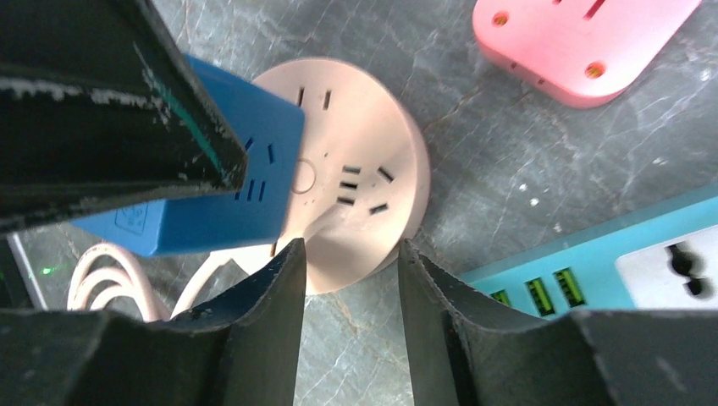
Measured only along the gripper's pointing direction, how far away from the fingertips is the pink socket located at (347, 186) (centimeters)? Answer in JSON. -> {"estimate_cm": 1.6}
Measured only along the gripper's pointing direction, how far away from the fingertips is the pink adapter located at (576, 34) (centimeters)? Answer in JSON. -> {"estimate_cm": 5.0}
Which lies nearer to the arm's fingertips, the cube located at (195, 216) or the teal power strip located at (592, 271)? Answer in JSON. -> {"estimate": "cube"}
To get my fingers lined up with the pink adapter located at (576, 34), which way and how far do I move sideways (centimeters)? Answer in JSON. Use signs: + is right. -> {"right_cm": 8.1}
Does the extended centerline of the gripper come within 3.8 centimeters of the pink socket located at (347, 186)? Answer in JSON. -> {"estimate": true}
